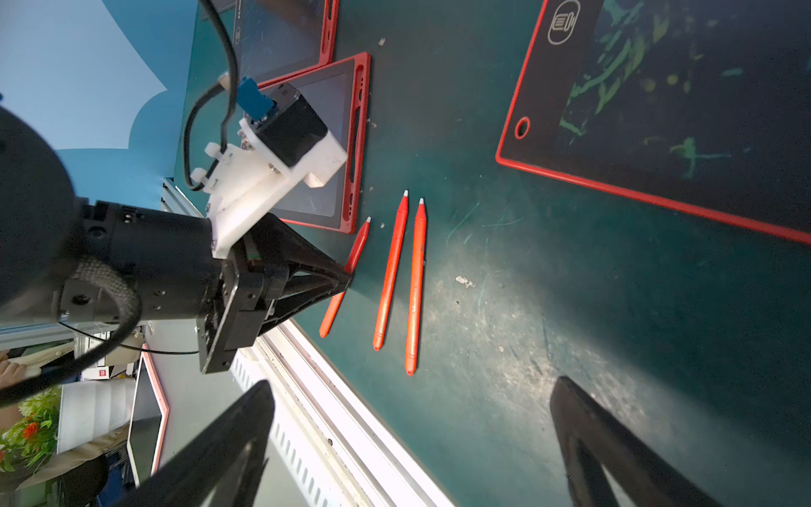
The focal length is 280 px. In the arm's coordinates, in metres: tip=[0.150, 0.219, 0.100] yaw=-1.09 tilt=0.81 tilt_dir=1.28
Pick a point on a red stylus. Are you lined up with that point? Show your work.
Red stylus: pixel (401, 219)
Going straight down, the gripper lands at: (501, 338)
Gap right in the picture ≈ -0.073 m
Gap up in the picture ≈ 0.071 m
Picture right, in the arm's axes = (cos(yaw), sin(yaw)) = (cos(-1.09), sin(-1.09)) = (0.462, -0.887)
Picture up, in the arm's axes = (-sin(yaw), cos(yaw)) = (0.887, 0.462)
Move = gap right × picture right + gap up × picture up = -0.073 × (0.462, -0.887) + 0.071 × (0.887, 0.462) = (0.029, 0.098) m
Goal = tip + move = (0.150, 0.219) + (0.029, 0.098) = (0.179, 0.317) m
Length of the move = √(0.029² + 0.098²) = 0.102 m
Lined up (within 0.02 m)? 0.102 ≥ 0.02, so no
